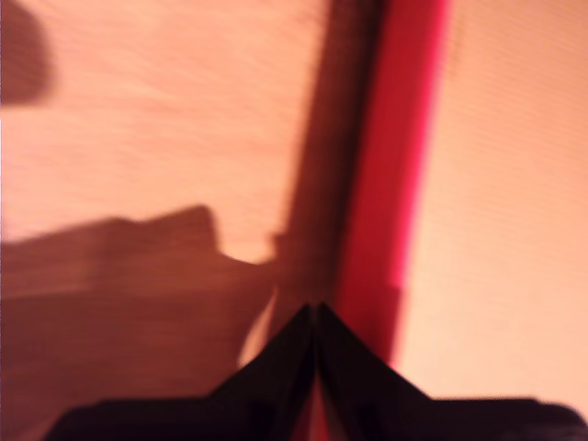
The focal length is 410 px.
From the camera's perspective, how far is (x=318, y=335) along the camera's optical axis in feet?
0.368

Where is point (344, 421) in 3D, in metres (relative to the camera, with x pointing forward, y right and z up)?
(0.084, 0.008, -0.039)

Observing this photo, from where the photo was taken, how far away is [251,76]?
0.160 meters

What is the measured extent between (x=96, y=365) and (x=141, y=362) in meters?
0.013

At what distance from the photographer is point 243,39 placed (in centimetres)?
15.8

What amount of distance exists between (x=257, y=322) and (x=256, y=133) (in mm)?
74

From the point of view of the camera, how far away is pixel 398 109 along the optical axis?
140 millimetres

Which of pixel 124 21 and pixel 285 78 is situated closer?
pixel 124 21

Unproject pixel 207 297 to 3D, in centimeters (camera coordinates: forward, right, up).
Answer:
(14.7, -3.4, -2.4)

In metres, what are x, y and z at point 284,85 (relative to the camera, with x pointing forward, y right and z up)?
(0.172, -0.008, 0.059)

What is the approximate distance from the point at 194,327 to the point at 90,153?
6.5 centimetres

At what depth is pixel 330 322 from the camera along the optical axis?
115 mm

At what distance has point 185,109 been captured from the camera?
0.142 m

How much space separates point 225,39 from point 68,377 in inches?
4.80

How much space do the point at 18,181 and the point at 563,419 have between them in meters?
0.128

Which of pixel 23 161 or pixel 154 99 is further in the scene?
pixel 154 99

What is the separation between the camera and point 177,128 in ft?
0.460

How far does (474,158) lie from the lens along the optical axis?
0.204 metres

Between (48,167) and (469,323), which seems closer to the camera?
(48,167)

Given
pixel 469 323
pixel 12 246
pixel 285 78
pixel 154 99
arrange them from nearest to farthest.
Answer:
1. pixel 12 246
2. pixel 154 99
3. pixel 285 78
4. pixel 469 323

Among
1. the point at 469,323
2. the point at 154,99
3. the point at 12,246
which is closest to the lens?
the point at 12,246

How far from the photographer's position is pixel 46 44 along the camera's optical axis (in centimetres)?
11.3
